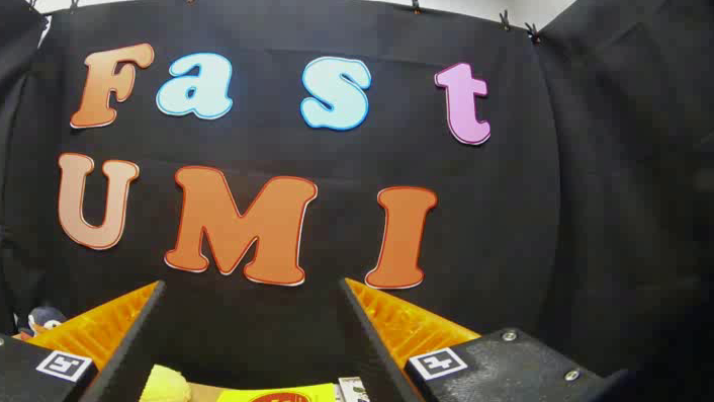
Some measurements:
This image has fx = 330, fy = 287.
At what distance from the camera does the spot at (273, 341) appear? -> 77.8 centimetres.
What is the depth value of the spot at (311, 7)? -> 92.0 centimetres.
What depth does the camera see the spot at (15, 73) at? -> 71.5 centimetres.
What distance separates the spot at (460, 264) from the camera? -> 87.1 centimetres.
